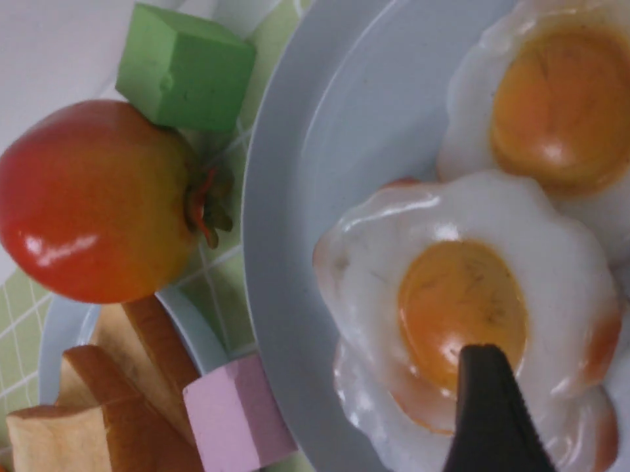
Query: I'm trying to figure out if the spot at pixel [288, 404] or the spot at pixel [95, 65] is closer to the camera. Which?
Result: The spot at pixel [288, 404]
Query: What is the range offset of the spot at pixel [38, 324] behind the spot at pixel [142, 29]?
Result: 19.0 centimeters
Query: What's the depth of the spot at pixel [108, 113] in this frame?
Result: 21.5 centimeters
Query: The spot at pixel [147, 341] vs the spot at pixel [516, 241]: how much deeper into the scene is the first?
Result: 11.8 centimeters
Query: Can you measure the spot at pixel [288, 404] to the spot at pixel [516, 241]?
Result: 10.0 centimeters
